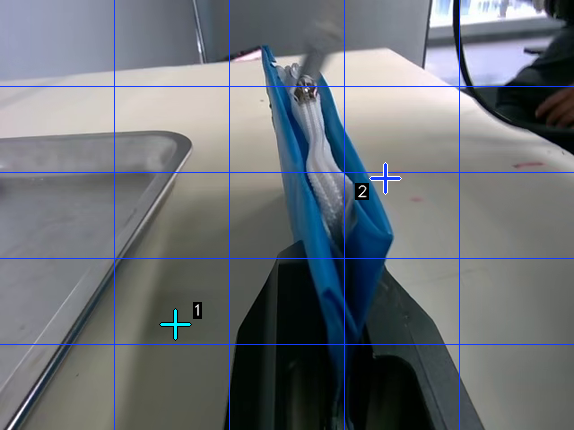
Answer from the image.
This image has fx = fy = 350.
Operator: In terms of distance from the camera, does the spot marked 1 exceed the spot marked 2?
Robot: no
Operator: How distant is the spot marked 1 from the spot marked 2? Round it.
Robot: 0.16 metres
